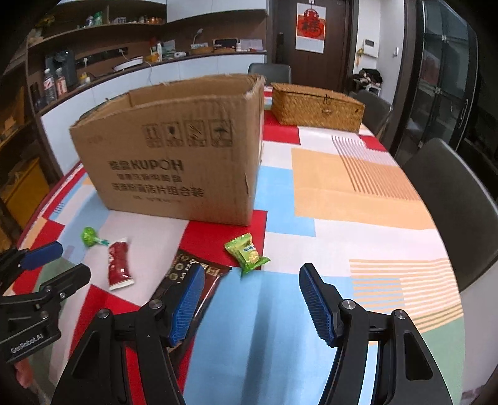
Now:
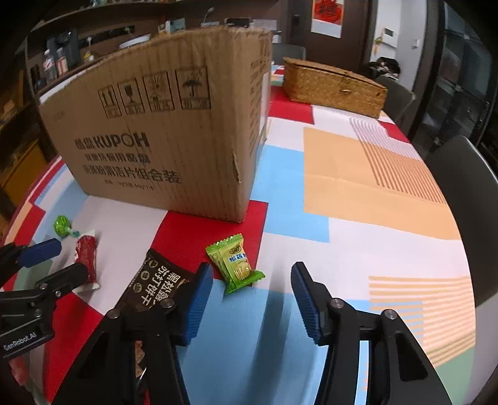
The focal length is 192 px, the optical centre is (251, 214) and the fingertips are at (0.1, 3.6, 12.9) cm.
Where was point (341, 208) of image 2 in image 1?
[324, 211]
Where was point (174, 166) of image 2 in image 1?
[201, 185]
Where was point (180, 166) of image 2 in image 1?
[206, 185]
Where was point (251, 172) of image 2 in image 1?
[254, 188]
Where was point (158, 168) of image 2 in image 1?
[188, 186]
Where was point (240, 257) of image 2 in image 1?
[251, 248]
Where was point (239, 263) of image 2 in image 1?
[251, 252]
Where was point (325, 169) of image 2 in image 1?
[310, 182]
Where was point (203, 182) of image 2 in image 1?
[222, 196]
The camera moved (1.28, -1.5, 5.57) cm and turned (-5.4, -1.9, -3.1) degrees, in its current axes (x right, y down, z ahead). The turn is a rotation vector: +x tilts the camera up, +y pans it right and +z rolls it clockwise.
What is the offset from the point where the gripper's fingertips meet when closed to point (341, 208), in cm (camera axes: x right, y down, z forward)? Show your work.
In image 1: (324, 211)
Lens distortion: small
Corrected for the turn = (324, 211) rotated by (5.4, 1.9, 3.1) degrees = (332, 197)
Disparity in y = 197 − 208 = -11 px
Pixels from centre = 197 − 214 = -17 px
Depth = (focal length × move down − pixels from centre × move ahead) ÷ disparity = (192 × (-1.5) − (-17) × 5.57) ÷ (-11) = (-288 − (-94.69)) ÷ (-11) = -193.31 ÷ (-11) = 17.6 cm
Right of the camera ≈ 8.9 cm
Down from the camera ≈ -0.6 cm
From the fingertips = (right, down, depth) − fingertips = (8.9, -0.6, 17.6) − (0.1, 3.6, 12.9) = (8.8, -4.2, 4.7) cm
Between the fingers? no
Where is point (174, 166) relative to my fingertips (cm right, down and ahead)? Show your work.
In image 1: (201, 185)
Lens distortion: too large to triangulate
Depth by eye ≈ 12.1 cm
Right of the camera ≈ -5.3 cm
Down from the camera ≈ -3.3 cm
From the fingertips = (right, down, depth) − fingertips = (-5.3, -3.3, 12.1) − (0.1, 3.6, 12.9) = (-5.4, -6.9, -0.8) cm
Between the fingers? no
